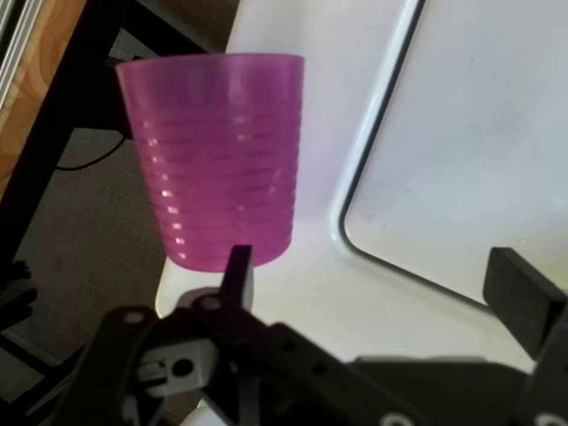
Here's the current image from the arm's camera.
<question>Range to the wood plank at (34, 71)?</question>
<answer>~387 mm.</answer>
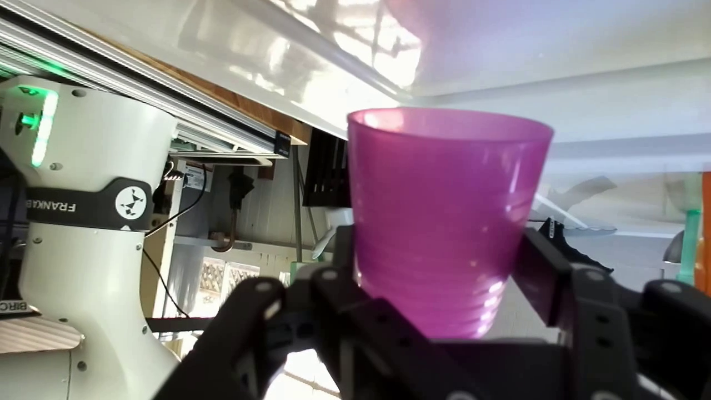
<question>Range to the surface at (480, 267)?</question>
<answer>~142 mm.</answer>
